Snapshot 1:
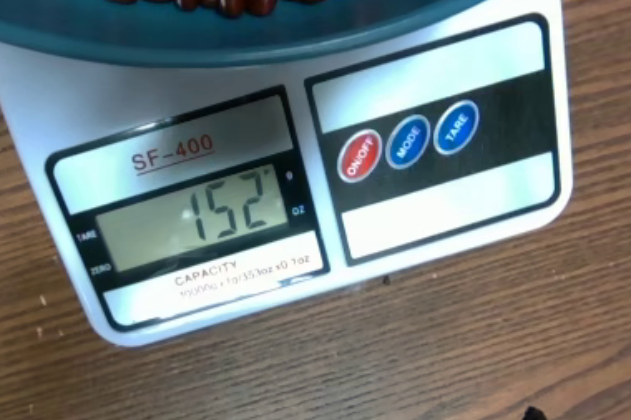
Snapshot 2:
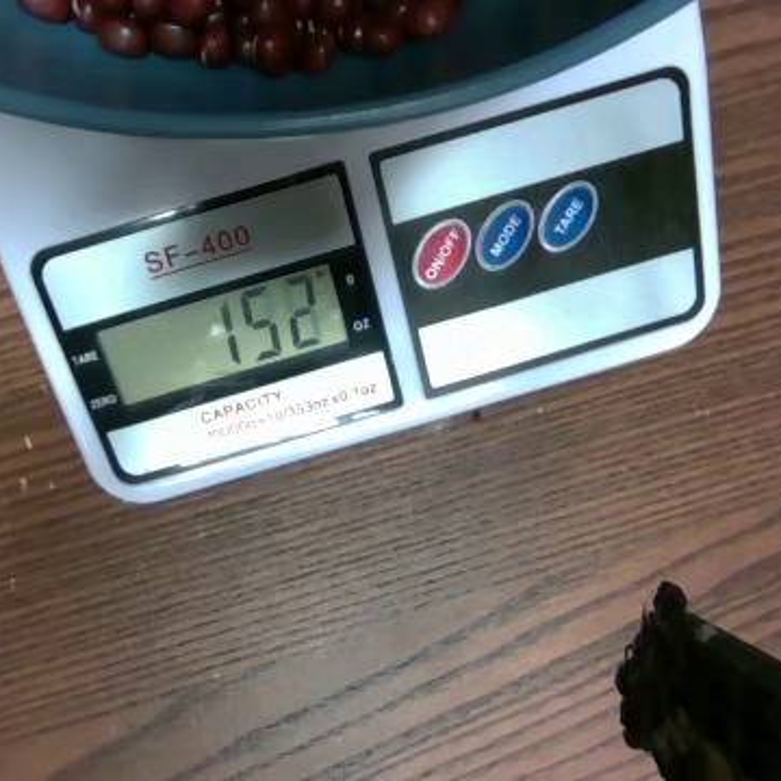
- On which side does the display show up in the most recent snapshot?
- left
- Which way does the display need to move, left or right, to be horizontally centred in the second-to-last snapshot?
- right
